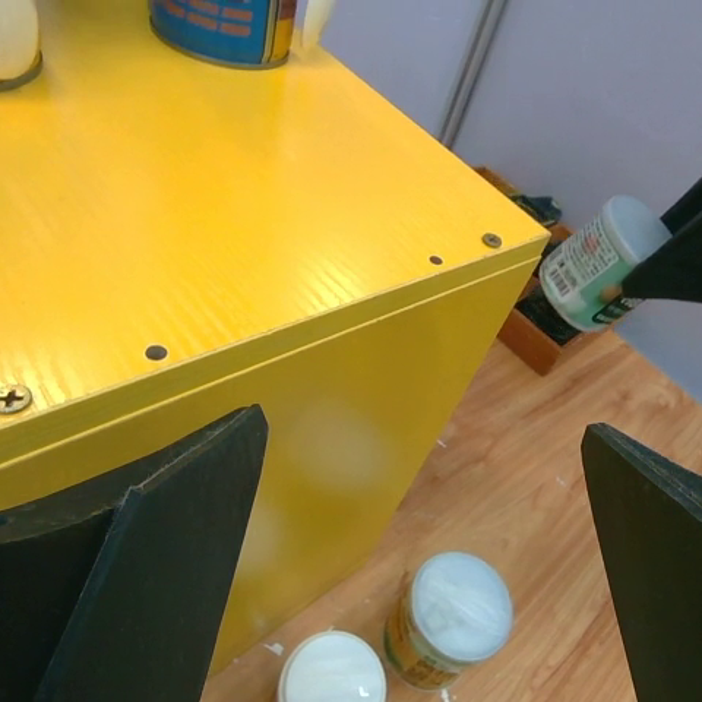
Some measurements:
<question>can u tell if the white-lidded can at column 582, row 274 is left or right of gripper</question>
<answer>Right.</answer>
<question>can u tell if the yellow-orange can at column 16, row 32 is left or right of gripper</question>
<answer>Left.</answer>
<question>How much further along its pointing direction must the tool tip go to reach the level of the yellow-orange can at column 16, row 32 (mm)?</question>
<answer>110 mm.</answer>
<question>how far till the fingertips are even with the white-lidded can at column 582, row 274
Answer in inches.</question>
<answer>8.0 in.</answer>
